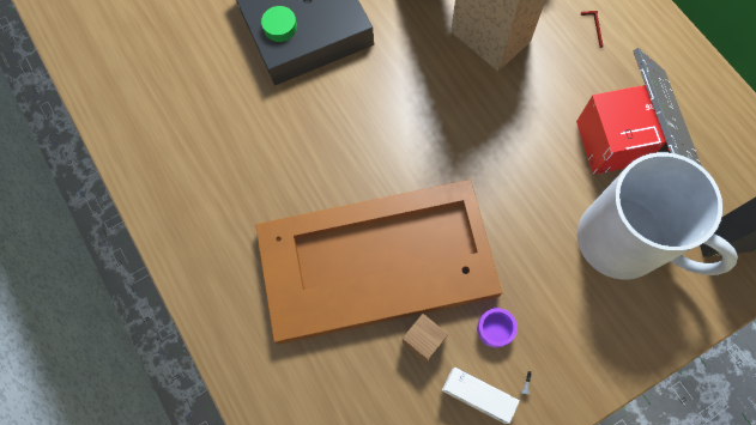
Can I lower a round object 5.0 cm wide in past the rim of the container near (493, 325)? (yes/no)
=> No.
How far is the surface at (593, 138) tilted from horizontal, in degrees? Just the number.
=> 90
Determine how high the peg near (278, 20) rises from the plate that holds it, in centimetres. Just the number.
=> 1.0
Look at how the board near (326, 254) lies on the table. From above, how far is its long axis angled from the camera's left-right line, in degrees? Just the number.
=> 12
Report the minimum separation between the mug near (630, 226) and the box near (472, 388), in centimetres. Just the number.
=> 14.4
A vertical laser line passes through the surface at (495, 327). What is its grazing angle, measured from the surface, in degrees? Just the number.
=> 90
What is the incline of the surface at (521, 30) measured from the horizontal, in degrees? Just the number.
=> 90
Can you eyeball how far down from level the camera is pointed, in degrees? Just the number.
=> 70
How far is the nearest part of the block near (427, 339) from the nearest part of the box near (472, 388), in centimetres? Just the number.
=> 2.1
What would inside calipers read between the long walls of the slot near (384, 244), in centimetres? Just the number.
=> 5.2
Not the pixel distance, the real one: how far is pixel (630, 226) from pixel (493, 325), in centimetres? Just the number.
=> 14.4
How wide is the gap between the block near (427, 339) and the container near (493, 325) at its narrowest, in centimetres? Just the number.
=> 2.9
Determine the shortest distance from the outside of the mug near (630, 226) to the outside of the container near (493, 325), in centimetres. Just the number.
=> 9.2
